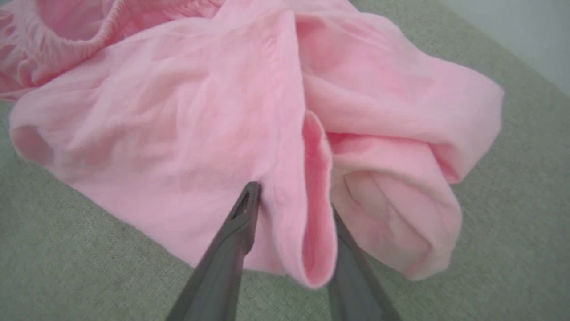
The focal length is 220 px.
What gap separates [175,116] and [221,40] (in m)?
0.052

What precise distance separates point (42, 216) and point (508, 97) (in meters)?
0.362

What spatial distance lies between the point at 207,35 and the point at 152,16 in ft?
0.250

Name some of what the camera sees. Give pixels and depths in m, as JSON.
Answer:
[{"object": "garment", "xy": [178, 112], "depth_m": 0.129}]

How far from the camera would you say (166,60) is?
0.428ft

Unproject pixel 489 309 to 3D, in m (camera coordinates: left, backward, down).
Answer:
(-0.121, -0.121, 0.088)

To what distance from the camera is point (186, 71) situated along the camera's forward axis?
0.128 meters

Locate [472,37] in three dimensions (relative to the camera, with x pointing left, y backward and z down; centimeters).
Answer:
(-19.2, -21.2, -12.4)

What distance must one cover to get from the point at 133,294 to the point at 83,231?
4.9cm

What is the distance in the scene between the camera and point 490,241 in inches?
5.25

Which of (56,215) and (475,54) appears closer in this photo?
(56,215)

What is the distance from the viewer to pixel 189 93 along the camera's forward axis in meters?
0.129

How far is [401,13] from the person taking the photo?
0.671ft

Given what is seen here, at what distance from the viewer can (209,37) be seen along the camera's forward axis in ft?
0.427

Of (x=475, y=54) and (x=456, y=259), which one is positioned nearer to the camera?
(x=456, y=259)

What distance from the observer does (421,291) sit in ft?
0.395

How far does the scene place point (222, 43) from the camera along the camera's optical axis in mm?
128

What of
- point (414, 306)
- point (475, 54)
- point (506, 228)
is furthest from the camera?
point (475, 54)
